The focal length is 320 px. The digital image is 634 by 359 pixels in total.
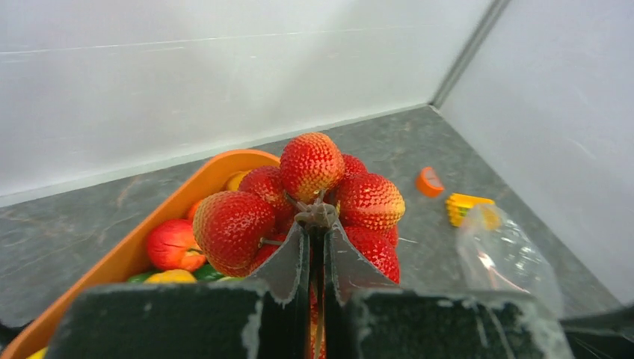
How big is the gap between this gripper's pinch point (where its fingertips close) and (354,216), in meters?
0.019

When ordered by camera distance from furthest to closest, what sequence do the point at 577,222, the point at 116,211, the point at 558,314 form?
the point at 577,222, the point at 558,314, the point at 116,211

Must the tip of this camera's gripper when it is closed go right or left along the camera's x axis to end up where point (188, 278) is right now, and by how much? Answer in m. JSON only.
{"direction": "left", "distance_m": 0.144}

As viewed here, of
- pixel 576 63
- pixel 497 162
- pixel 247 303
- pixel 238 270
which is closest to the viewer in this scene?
pixel 247 303

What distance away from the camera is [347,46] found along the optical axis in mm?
650

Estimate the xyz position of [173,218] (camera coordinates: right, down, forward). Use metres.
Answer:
(-0.188, 0.047, 0.406)

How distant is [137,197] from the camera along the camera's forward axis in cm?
56.8

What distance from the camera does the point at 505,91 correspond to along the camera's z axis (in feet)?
2.609

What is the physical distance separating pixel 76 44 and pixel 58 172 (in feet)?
0.806

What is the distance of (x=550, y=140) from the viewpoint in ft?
2.420

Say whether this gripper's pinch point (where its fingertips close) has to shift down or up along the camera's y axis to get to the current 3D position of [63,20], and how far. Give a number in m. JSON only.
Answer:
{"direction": "up", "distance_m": 0.215}

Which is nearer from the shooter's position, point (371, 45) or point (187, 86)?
point (187, 86)

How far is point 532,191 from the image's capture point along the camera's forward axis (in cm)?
79.5

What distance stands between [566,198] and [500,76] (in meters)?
0.328

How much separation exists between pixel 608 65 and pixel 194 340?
846 mm

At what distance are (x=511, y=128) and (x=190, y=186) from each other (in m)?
0.766

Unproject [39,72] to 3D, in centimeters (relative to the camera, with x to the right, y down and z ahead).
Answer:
(-37.2, -14.3, 42.2)

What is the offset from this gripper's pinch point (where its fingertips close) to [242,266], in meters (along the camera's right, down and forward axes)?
(-0.036, 0.022, 0.003)

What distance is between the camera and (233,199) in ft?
0.519

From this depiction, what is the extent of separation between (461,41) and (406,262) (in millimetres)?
587

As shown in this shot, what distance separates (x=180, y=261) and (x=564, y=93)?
0.806m

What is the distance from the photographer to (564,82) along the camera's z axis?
2.243 feet

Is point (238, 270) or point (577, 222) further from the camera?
point (577, 222)

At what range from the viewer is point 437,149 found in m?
0.828

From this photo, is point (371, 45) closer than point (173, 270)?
No

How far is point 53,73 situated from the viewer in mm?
431

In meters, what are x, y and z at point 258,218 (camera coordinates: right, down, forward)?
(-0.030, 0.018, 0.154)
